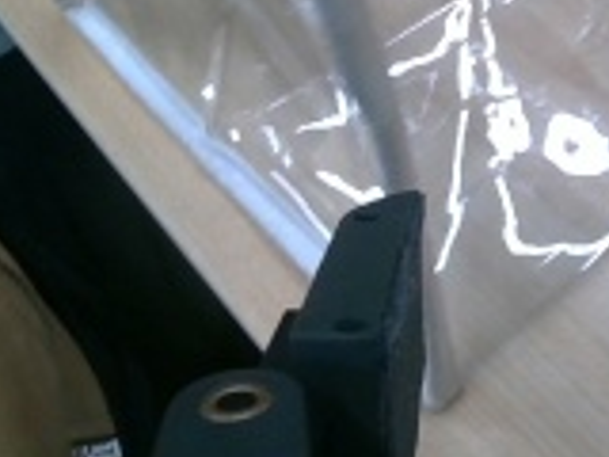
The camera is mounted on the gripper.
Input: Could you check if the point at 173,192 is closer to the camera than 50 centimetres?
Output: Yes
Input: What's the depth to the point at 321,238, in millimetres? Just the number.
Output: 234
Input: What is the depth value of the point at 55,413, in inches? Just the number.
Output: 10.0
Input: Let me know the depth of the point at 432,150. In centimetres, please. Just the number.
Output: 24.0
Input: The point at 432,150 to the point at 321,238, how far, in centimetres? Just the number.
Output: 4.1
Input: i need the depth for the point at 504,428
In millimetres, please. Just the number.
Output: 192
